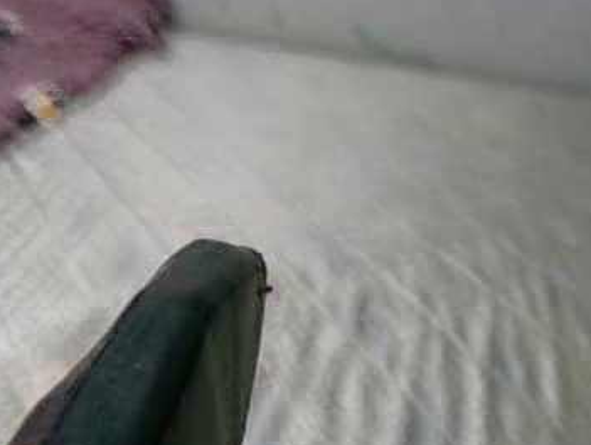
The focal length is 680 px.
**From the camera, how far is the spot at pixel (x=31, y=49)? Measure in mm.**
1268

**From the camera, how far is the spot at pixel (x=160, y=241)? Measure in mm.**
838

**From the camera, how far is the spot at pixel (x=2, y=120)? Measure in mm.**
1059

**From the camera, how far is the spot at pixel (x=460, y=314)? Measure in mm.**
733

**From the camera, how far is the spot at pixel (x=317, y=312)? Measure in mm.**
732

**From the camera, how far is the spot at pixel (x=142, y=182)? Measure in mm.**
957

